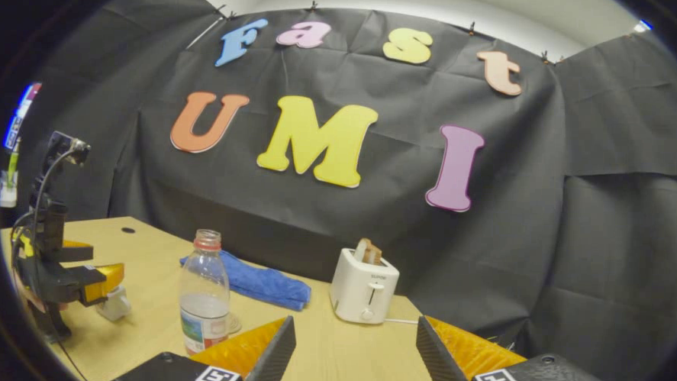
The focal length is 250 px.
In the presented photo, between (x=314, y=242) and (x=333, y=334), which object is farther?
(x=314, y=242)

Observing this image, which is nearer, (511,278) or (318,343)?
(318,343)

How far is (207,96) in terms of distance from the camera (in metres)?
0.913

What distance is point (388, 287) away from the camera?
19.93 inches

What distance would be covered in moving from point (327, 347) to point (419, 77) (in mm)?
986

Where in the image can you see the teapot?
(114, 305)

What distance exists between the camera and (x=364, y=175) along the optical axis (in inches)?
30.19

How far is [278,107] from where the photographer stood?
860 millimetres

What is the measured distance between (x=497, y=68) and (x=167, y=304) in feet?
4.402

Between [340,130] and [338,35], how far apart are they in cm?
58.6

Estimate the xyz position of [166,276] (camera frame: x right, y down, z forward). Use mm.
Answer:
(-441, 226, 471)

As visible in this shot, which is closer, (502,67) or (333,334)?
(333,334)

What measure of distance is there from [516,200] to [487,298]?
0.378m

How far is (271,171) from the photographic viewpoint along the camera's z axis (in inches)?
31.98

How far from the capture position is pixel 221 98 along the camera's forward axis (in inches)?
35.72

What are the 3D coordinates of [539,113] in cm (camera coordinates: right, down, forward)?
(75.1, -36.5, 66.0)

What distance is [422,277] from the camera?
2.387 ft

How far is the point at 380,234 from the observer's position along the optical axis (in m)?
0.740
